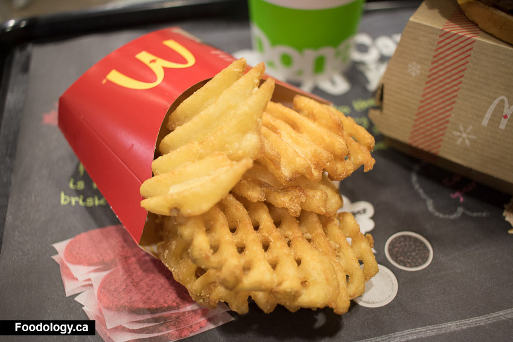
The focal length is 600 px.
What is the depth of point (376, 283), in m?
0.333
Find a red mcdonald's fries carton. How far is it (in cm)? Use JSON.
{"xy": [136, 114], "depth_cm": 31.8}
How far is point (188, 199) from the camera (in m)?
0.265
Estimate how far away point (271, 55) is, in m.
0.451
